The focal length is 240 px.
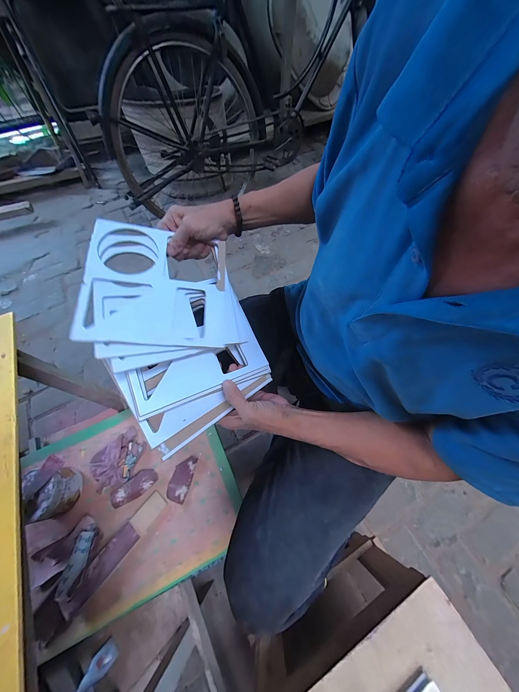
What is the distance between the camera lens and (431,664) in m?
0.33

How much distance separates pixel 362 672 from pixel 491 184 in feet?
1.90

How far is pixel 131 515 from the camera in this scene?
0.54 meters

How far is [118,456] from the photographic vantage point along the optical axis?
57.2 cm

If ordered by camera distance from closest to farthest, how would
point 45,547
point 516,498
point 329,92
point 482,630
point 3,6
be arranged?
point 516,498 < point 45,547 < point 482,630 < point 3,6 < point 329,92

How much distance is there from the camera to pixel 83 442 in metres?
0.61

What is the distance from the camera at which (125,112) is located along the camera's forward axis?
1.15 m

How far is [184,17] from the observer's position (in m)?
0.85

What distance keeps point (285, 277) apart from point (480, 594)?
1.24 metres

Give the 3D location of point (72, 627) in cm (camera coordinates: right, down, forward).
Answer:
(-36.5, 55.0, 46.1)

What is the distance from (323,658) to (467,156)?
60.3 centimetres

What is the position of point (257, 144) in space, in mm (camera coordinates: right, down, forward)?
(-9, -1060, 1236)

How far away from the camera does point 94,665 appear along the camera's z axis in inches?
17.67

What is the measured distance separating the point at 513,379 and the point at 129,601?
2.410ft

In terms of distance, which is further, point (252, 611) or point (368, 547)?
point (368, 547)

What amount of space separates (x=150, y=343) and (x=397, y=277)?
0.32 metres

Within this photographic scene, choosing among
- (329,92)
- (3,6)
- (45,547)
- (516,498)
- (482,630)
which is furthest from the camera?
(329,92)

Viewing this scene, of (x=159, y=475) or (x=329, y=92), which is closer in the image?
(x=159, y=475)

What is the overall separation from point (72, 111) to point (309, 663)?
2420 millimetres

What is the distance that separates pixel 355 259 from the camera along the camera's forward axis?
0.765 ft

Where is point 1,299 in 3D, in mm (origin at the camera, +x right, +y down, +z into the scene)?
(-1305, -235, 1190)

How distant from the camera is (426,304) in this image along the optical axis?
0.17 meters

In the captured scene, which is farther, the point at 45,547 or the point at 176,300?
the point at 45,547
